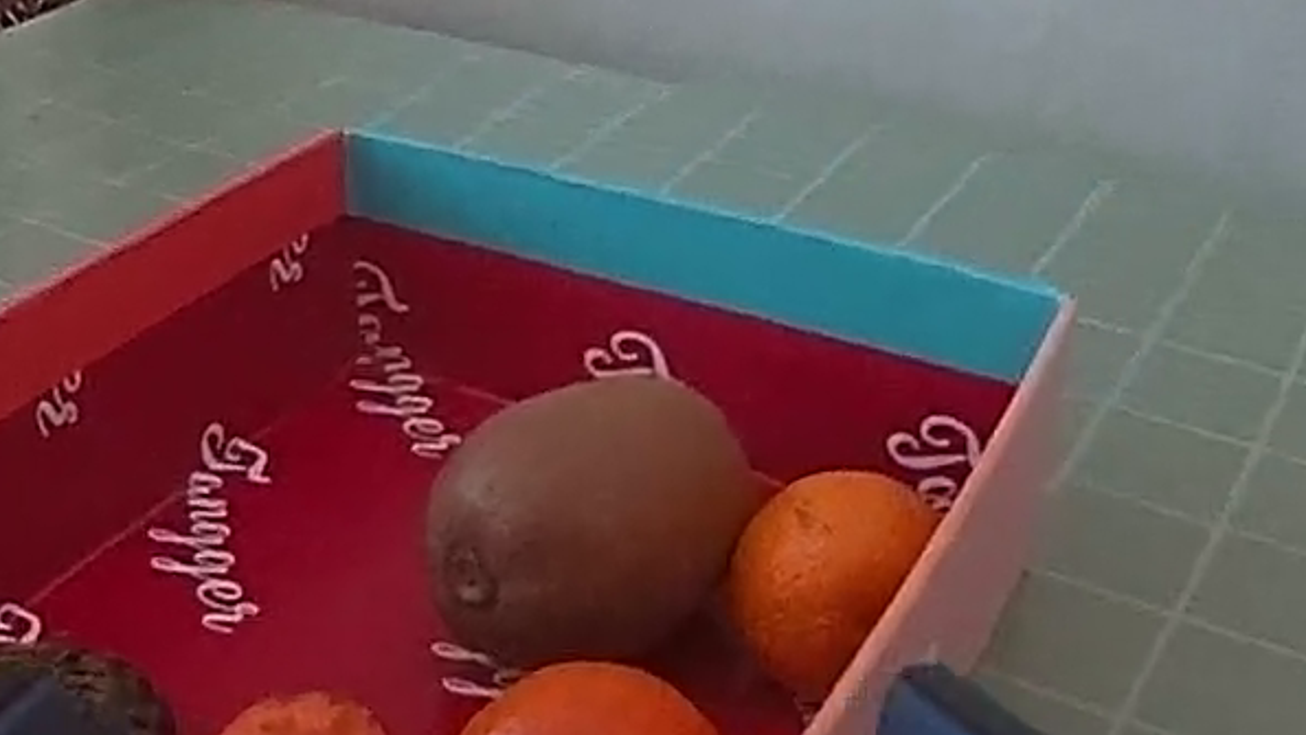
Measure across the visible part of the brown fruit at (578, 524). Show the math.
Actual size ≈ 5.5 cm
Opposite edges: (427, 546), (760, 498)
Size in the image = √((760 - 427)² + (546 - 498)²) = 336 px
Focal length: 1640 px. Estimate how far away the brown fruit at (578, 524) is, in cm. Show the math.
Depth = focal length · actual size / size in the image = 1640 · 5.5 / 336 = 26.8 cm
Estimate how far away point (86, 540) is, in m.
0.307
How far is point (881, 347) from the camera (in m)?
0.299
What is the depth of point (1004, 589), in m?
0.280
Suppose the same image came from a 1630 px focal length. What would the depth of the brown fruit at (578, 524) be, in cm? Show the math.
Depth = focal length · actual size / size in the image = 1630 · 5.5 / 336 = 26.7 cm
